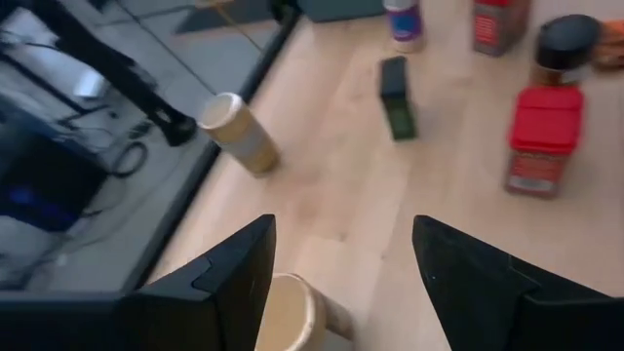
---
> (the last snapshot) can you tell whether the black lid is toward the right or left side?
right
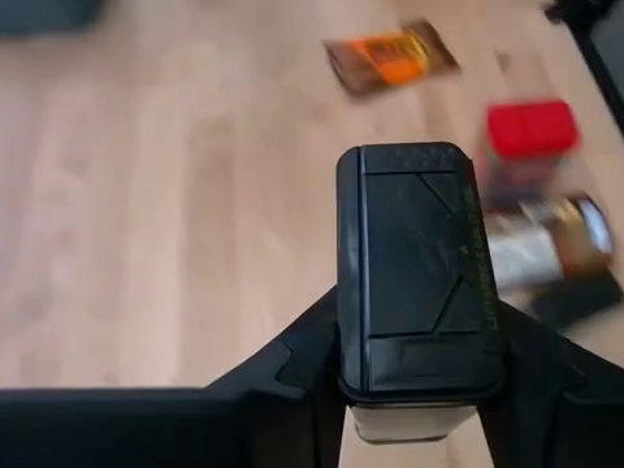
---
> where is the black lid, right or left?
right
